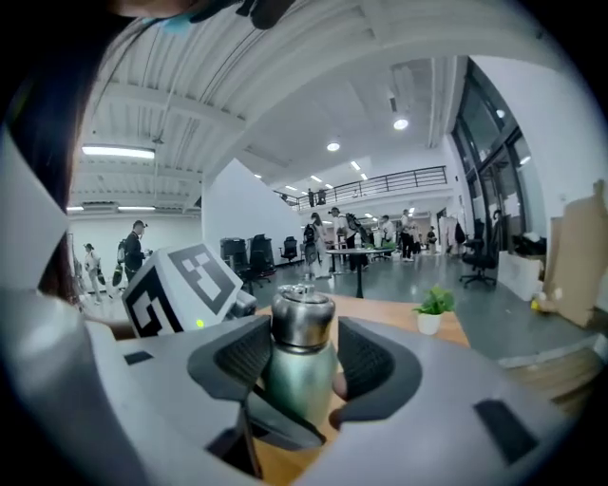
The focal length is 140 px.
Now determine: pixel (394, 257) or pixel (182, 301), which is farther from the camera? pixel (394, 257)
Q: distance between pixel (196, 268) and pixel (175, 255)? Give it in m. 0.022
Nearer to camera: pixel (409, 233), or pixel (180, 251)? pixel (180, 251)
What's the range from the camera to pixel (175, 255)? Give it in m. 0.100
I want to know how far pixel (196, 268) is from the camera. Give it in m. 0.111
